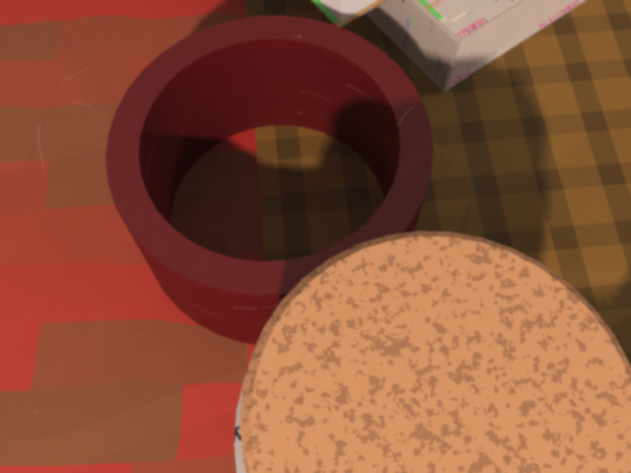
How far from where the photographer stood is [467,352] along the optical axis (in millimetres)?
120

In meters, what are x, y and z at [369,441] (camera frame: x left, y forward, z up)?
(-0.009, 0.114, -0.033)

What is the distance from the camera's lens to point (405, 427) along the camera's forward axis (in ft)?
0.378

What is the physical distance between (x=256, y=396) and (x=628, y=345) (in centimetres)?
15.7

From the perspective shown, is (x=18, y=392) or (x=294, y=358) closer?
(x=294, y=358)

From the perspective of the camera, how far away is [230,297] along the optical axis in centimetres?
18.9

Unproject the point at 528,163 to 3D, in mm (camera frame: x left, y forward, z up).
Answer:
(-78, 257, 27)

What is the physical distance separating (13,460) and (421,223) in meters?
0.152

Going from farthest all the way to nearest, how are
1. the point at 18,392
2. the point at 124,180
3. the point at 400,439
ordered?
the point at 18,392 > the point at 124,180 > the point at 400,439

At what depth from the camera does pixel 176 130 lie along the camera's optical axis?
0.234m

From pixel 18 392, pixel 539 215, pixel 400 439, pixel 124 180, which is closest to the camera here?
pixel 400 439

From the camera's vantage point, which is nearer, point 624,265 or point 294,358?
point 294,358

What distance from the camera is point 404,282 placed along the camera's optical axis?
126mm

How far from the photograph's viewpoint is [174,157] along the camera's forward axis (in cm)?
24.0

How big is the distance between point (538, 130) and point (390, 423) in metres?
0.178

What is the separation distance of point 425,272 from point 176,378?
0.411ft

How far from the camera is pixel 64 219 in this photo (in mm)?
251

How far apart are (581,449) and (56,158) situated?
0.213 meters

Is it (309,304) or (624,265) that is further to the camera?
(624,265)

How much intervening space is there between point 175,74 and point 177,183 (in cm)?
4.8

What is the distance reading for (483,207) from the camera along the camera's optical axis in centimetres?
24.9

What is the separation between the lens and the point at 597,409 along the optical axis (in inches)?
4.58

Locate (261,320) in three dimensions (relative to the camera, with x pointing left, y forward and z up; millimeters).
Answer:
(16, 205, -24)
